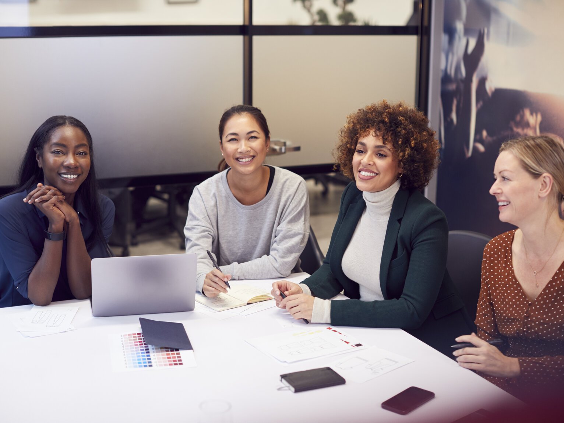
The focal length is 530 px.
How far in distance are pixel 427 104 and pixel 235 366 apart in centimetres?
294

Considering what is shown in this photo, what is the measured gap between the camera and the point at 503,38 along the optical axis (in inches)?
122

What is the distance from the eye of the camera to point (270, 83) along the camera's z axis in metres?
3.37

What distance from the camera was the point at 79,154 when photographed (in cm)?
213

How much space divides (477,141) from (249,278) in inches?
77.7

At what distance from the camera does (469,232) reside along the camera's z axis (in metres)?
2.18

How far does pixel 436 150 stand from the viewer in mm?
1994

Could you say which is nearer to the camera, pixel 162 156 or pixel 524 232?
pixel 524 232

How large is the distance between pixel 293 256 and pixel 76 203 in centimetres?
91

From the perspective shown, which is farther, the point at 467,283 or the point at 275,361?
the point at 467,283

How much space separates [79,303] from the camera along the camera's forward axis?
1888mm

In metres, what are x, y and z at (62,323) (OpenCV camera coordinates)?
(-0.70, 0.36, 1.68)

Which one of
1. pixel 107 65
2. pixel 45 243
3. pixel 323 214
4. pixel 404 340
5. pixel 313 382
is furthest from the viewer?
pixel 323 214

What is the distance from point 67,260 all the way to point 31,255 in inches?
4.9

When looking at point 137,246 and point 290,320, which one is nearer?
point 290,320

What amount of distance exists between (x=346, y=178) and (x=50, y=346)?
246 centimetres

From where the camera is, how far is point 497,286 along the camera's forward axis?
1.68 metres

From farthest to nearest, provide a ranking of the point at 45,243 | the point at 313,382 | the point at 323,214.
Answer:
1. the point at 323,214
2. the point at 45,243
3. the point at 313,382

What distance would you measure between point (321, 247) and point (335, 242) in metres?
1.66

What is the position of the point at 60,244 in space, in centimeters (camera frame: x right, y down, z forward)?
(-81, 12, 194)

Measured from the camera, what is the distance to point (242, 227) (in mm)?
2324

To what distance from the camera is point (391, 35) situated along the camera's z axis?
3681 millimetres

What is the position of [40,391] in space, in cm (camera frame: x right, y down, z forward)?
(-58, 43, 127)
